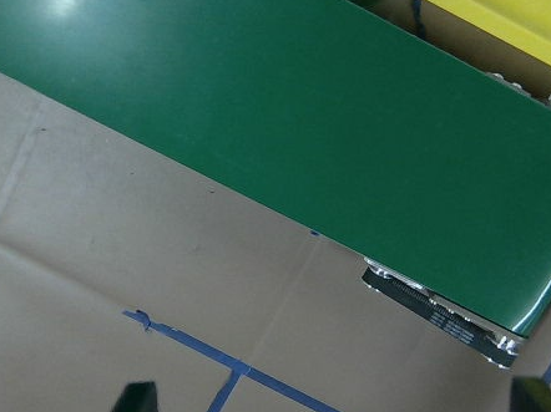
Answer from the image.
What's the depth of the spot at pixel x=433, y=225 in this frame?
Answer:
40.0 centimeters
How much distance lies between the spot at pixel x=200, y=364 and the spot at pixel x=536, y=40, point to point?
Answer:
38.2 centimeters
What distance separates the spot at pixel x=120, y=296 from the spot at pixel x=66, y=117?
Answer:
15.9 centimeters
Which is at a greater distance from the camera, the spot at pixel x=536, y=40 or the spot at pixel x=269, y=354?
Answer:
the spot at pixel x=269, y=354
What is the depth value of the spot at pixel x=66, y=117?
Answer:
47.3 centimeters
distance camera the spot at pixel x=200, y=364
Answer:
51.8 centimeters
